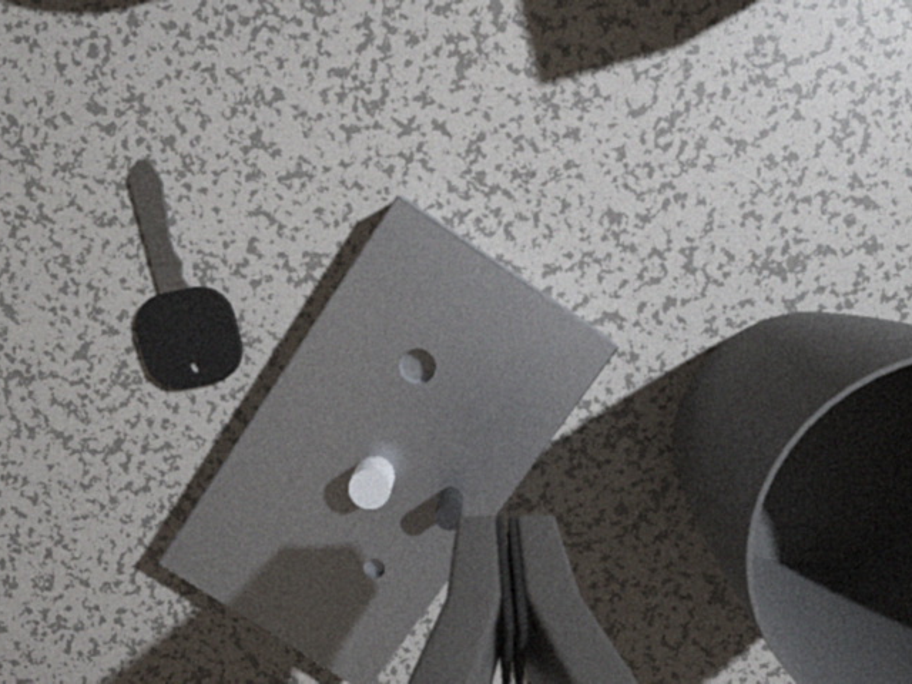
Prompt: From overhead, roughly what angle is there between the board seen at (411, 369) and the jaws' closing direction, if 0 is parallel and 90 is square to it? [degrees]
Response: ~55 degrees

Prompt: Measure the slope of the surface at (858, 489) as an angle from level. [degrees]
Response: ~0 degrees

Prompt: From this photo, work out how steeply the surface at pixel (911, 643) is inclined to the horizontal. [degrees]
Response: ~88 degrees

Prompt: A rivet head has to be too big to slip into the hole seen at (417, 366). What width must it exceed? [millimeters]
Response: ~9mm

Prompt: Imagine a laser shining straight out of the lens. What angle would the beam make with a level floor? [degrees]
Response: ~80 degrees

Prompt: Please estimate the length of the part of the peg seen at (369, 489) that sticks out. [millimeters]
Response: ~9mm

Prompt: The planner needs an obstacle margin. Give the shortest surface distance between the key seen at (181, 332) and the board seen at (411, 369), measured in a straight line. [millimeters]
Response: ~11mm

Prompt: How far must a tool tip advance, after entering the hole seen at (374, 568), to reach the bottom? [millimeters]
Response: ~3mm

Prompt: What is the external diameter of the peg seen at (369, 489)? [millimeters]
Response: ~10mm

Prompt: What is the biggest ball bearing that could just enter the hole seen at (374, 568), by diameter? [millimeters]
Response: ~5mm

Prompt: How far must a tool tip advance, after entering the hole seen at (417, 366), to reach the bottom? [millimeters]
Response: ~5mm

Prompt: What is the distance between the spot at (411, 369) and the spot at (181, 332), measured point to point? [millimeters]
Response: ~60mm

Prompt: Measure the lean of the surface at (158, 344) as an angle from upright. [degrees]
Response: ~90 degrees

